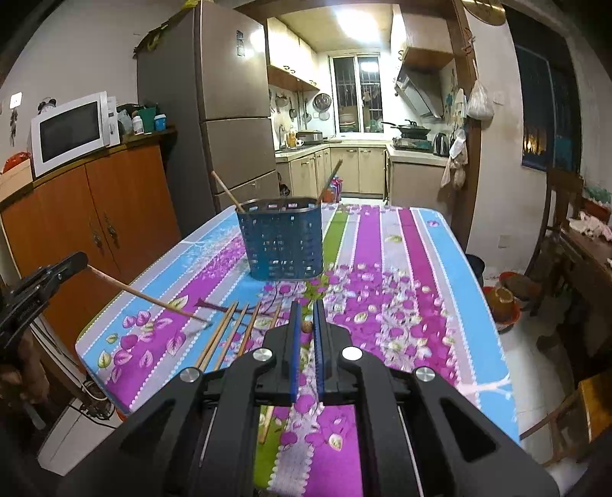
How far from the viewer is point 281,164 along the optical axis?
1.85 m

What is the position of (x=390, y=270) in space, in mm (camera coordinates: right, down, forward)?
(166, 35, 448)

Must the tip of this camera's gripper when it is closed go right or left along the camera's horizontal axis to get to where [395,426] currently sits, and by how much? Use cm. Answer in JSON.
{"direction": "right", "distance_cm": 2.2}

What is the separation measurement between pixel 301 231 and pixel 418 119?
3.25 meters

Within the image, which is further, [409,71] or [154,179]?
[409,71]

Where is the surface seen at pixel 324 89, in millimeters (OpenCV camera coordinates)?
(253, -2506, 2961)

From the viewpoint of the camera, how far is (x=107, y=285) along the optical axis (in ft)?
2.29

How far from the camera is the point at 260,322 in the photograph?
0.36 meters

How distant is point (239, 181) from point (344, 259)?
2.813ft

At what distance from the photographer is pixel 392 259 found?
0.48m

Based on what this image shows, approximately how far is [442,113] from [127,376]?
8.603 feet

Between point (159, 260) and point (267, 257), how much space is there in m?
0.37

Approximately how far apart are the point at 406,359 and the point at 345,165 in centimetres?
316.5

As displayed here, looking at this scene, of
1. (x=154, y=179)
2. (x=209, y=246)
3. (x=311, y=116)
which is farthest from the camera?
(x=311, y=116)

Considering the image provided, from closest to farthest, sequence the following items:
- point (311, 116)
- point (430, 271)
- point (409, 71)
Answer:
point (430, 271)
point (409, 71)
point (311, 116)

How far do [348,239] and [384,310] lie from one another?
0.25 metres

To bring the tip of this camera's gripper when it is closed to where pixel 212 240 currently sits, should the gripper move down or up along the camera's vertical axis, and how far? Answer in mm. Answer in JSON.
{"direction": "up", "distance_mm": 71}

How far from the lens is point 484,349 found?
9.86 inches

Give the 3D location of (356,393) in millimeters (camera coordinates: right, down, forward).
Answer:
(16, 46, 66)

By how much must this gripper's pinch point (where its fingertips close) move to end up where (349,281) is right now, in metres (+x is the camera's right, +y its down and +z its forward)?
(0.076, 0.018, 0.301)

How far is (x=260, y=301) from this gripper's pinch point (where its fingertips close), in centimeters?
29.1

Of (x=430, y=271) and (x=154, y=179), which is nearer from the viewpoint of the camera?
(x=430, y=271)

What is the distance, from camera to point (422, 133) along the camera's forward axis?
187.0 centimetres

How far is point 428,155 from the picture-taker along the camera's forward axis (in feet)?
5.45

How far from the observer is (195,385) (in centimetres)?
6.0

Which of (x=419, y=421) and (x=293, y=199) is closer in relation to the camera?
(x=419, y=421)

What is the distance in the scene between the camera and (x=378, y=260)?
1.589ft
